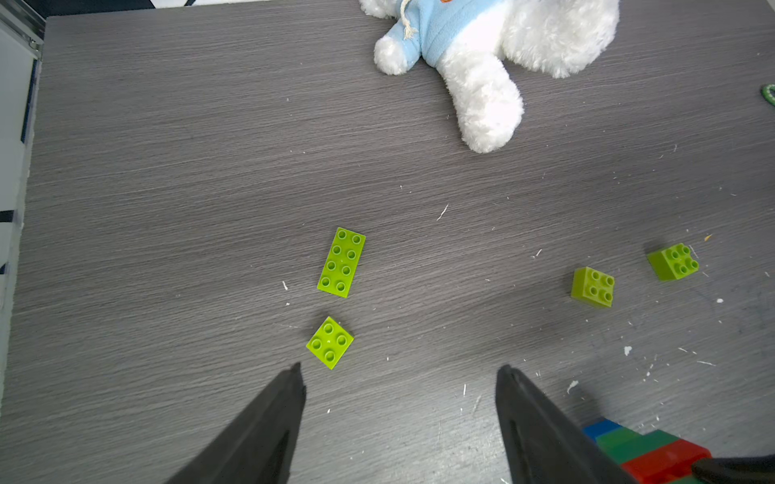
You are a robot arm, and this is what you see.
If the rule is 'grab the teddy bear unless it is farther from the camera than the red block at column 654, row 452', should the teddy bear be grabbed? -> no
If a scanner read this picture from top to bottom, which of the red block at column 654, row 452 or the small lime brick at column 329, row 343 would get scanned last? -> the red block
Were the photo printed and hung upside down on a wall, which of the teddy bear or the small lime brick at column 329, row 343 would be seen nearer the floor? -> the teddy bear
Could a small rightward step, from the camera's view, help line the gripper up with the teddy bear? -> yes
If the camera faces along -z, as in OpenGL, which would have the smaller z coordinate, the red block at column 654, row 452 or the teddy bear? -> the teddy bear
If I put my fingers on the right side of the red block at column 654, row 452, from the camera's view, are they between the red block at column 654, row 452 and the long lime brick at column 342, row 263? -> no
